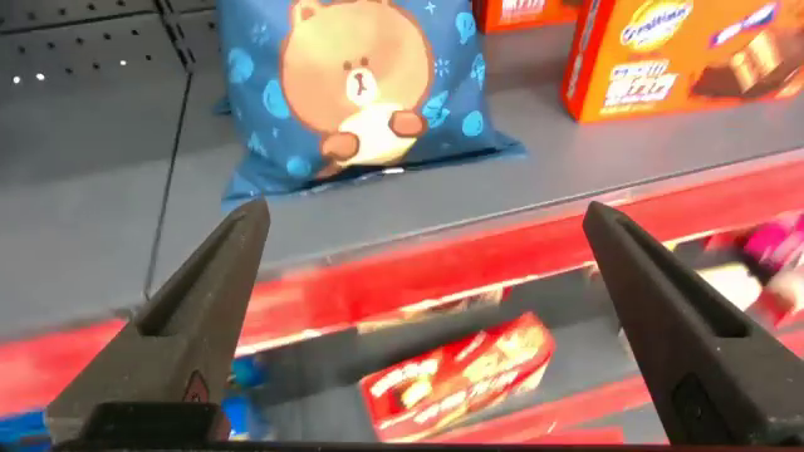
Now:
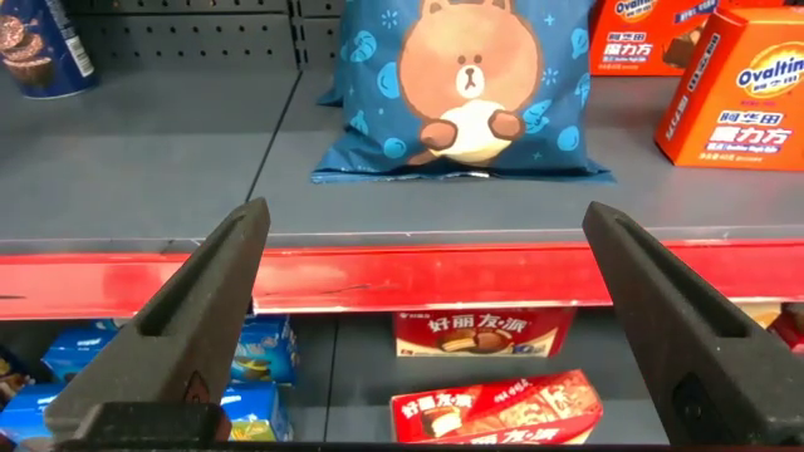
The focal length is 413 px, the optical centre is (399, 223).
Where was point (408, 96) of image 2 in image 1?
[299, 113]
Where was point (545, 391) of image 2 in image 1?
[502, 339]
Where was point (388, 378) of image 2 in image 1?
[355, 356]
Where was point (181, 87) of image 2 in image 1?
[53, 117]
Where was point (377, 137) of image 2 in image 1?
[278, 159]
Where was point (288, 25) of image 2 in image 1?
[161, 25]
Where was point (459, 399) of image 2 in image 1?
[424, 366]
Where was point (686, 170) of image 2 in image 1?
[590, 126]
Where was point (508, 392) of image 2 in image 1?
[468, 348]
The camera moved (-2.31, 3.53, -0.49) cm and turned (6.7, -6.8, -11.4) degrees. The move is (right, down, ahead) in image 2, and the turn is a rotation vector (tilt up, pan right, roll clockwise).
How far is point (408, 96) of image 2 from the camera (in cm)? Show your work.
Same point in image 1: (299, 113)
Lens distortion: small
Corrected for the turn = (299, 113) rotated by (-6.7, 6.8, 11.4) degrees = (369, 153)
Disparity in y = 153 − 96 = 57 px
Pixels from centre = 153 − 223 = -70 px
Depth = (focal length × move down − pixels from centre × move ahead) / disparity = (413 × 3.53 − (-70) × (-0.49)) / 57 = (1457.89 − 34.3) / 57 = 1423.59 / 57 = 25.0 cm
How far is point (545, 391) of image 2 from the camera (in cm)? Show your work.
Same point in image 1: (502, 339)
Lens distortion: small
Corrected for the turn = (502, 339) rotated by (-6.7, 6.8, 11.4) degrees = (529, 423)
Disparity in y = 423 − 391 = 32 px
Pixels from centre = 423 − 223 = 200 px
Depth = (focal length × move down − pixels from centre × move ahead) / disparity = (413 × 3.53 − 200 × (-0.49)) / 32 = (1457.89 − (-98)) / 32 = 1555.89 / 32 = 48.6 cm
